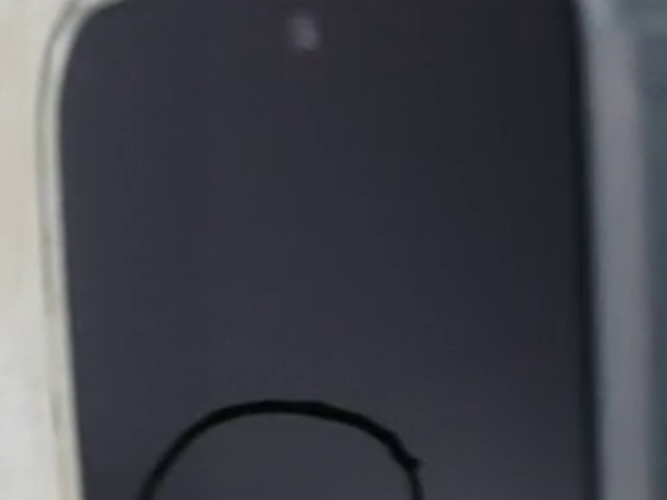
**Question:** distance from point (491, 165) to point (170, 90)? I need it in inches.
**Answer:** ~1.3 inches

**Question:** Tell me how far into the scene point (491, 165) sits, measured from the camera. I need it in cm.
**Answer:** ~8.4 centimeters

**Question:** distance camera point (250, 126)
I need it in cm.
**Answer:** ~10.0 centimeters

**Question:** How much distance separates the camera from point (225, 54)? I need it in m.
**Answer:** ~0.101 meters

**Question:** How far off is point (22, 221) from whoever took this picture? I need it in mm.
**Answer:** ~142 millimeters

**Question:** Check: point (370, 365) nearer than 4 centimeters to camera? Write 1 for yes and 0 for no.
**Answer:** 0

